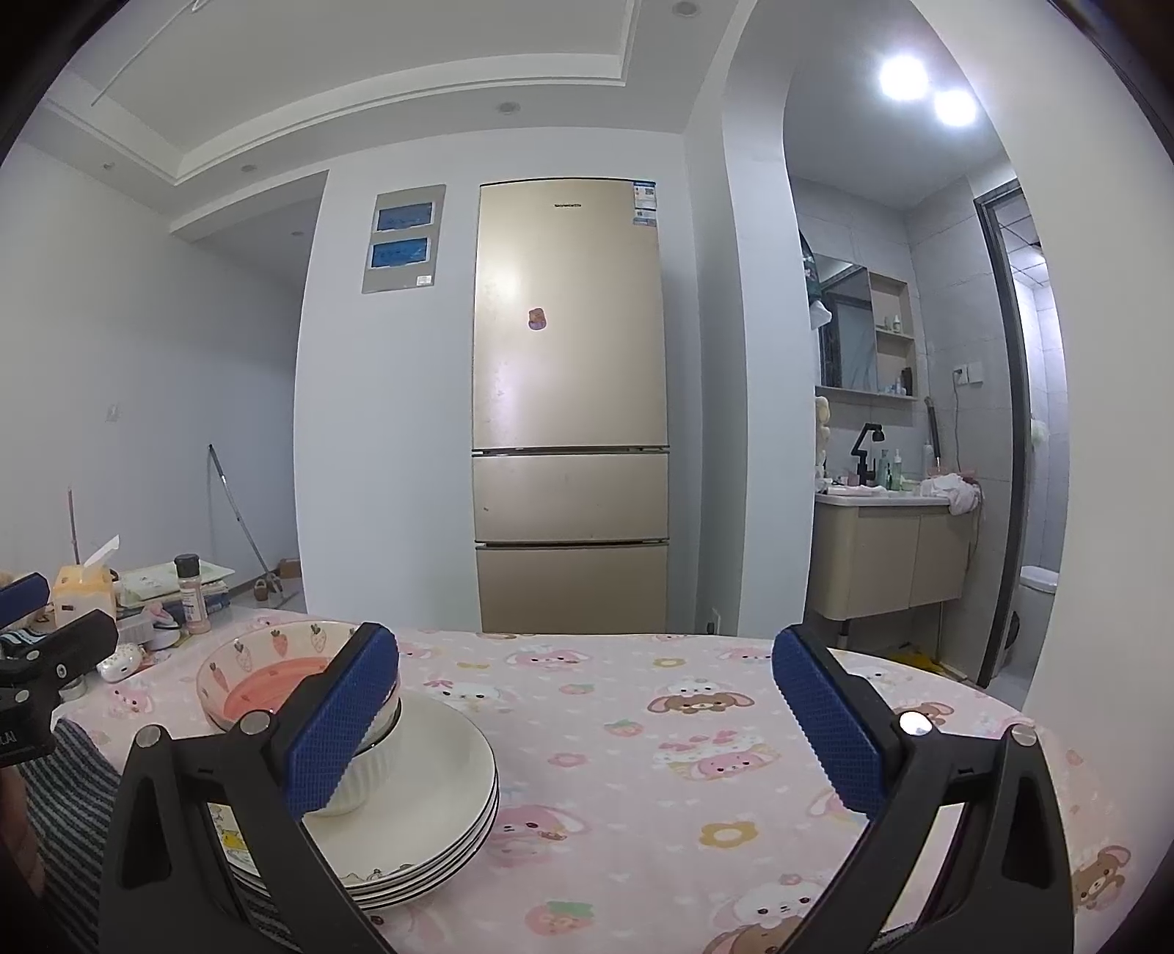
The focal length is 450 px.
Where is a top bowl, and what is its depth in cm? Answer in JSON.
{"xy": [254, 671], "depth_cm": 20.8}
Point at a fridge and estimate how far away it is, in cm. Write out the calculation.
Position in the image: (569, 312)
Opposite edges: (473, 406), (665, 405)
Apparent span = √((665 - 473)² + (406 - 405)²) = 192 px
Actual span ≈ 49.7 cm
Distance from the camera = focal length · actual span / apparent span = 450 · 49.7 / 192 = 116.5 cm
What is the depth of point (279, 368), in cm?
282.4
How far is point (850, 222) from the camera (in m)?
1.597
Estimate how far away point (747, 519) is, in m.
1.259
